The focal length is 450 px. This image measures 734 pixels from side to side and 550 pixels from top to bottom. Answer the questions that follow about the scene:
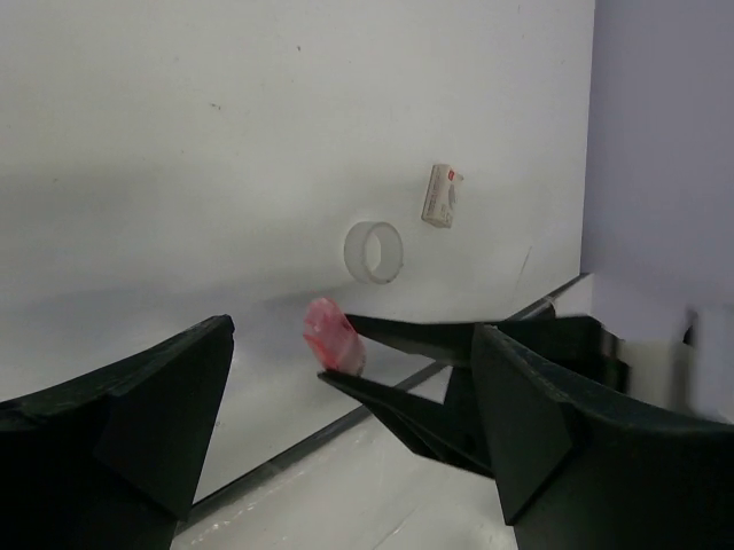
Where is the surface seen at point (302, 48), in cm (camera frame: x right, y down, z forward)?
(-4.3, -15.3, 29.7)

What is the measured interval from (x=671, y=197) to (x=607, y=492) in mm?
803

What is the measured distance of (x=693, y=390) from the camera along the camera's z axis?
0.453ft

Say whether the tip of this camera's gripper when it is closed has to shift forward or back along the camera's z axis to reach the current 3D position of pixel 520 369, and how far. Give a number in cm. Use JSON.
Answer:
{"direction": "back", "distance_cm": 5.0}

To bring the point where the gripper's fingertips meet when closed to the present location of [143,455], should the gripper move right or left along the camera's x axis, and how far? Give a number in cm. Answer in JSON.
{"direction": "left", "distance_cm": 4.0}

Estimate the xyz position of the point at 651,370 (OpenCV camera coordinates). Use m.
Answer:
(0.115, 0.037, 0.180)

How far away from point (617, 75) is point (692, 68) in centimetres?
9.9

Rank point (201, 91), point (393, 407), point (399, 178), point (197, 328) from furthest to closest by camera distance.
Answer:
point (399, 178), point (201, 91), point (393, 407), point (197, 328)

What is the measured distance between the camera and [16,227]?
197mm

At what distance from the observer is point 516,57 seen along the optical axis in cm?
51.8

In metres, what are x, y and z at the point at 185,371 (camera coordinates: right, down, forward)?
(-0.045, 0.023, 0.112)

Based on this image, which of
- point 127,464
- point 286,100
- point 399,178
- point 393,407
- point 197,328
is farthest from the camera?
point 399,178

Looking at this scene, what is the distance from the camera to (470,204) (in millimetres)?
483

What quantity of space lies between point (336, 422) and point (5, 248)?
25.5 centimetres

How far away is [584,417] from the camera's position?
0.232 ft

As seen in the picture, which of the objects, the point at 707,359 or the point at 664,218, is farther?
the point at 664,218

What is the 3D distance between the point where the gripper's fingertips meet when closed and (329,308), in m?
0.06

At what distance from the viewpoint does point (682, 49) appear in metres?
0.66

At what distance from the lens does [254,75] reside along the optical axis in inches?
10.79

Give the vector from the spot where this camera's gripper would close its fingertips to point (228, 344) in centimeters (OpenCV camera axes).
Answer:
(-3.9, 0.5, -0.1)

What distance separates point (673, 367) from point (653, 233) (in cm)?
68.5

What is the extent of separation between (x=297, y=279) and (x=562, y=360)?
7.46 inches

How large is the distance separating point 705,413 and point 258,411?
0.25 m

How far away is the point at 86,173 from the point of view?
0.702 ft

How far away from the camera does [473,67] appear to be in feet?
1.49

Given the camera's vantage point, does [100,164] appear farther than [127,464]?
Yes
